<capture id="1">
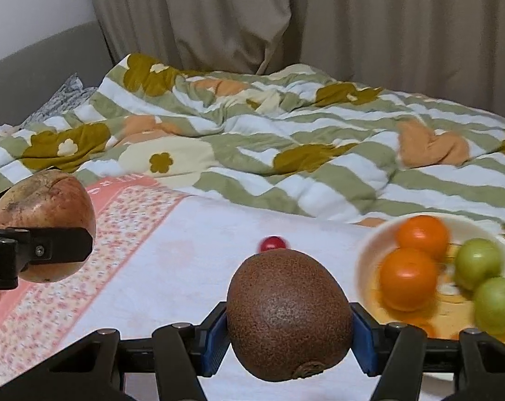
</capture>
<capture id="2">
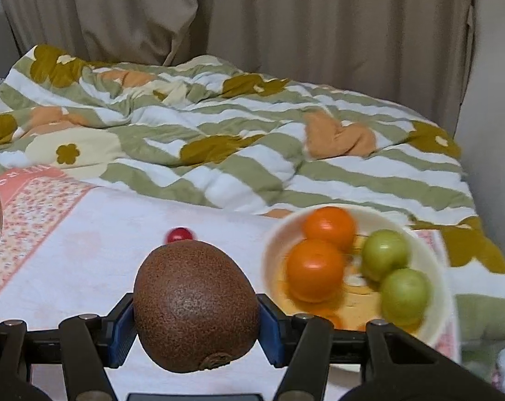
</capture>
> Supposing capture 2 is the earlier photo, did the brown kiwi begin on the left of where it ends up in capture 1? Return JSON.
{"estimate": "yes"}
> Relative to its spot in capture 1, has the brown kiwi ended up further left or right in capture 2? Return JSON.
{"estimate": "left"}
